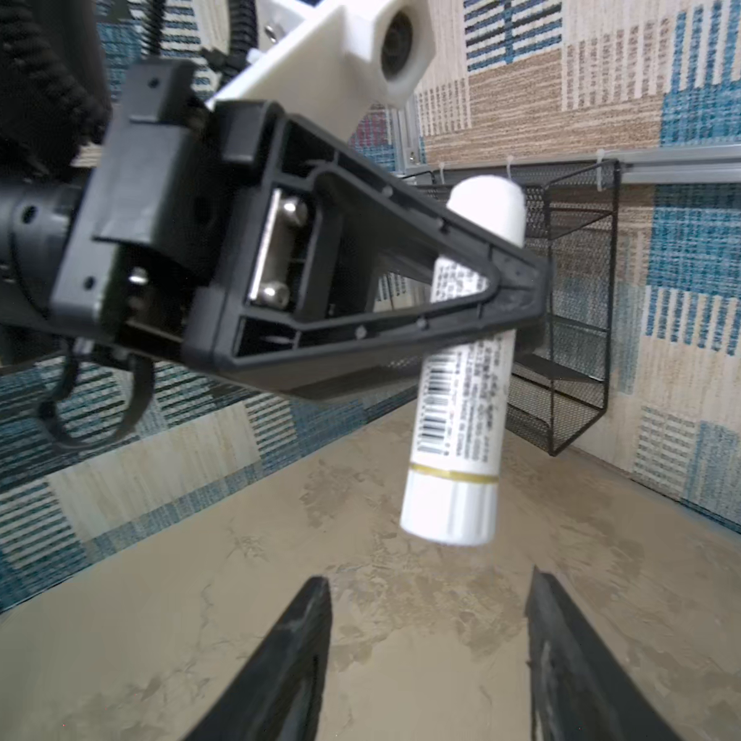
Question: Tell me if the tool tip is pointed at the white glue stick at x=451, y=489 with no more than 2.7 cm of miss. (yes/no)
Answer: yes

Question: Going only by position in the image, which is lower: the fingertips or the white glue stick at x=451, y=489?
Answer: the fingertips

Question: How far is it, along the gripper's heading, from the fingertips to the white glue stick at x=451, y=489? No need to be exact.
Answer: 2 cm

